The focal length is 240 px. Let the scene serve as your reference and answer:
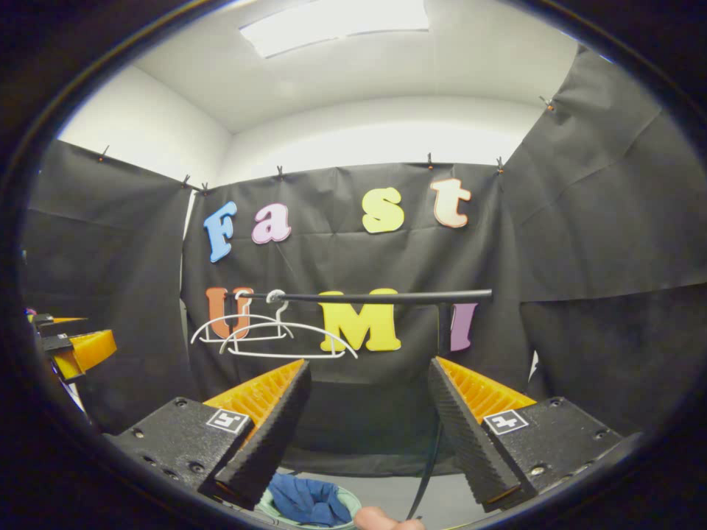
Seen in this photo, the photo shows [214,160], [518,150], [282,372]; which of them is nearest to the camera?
[282,372]

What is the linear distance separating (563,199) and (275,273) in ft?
4.16

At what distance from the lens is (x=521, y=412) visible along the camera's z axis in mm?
56

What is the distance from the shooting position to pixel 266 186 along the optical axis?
117.5 cm

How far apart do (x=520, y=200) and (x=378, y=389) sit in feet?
4.01

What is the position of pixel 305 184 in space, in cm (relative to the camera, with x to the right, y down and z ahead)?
(-25.4, -47.9, 115.4)

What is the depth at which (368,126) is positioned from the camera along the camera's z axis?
5.454ft

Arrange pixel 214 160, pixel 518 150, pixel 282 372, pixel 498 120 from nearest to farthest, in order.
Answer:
pixel 282 372, pixel 518 150, pixel 498 120, pixel 214 160

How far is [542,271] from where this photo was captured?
2.388ft

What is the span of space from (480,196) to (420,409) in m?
1.27

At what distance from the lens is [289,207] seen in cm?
113.2

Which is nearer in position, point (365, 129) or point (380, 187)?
point (380, 187)

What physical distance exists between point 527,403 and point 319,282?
995 mm

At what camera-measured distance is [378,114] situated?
5.496 ft

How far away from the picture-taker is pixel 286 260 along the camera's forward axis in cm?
107.5

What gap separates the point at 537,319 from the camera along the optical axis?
0.74 metres

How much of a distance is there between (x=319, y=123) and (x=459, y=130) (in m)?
1.22

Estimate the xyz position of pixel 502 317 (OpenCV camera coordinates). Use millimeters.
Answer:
(688, 276, 907)

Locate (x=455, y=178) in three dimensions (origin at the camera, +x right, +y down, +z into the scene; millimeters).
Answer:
(536, -532, 1097)

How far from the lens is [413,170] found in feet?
3.73

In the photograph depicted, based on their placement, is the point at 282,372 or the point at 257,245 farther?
the point at 257,245

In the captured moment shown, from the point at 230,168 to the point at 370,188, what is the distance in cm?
154.1
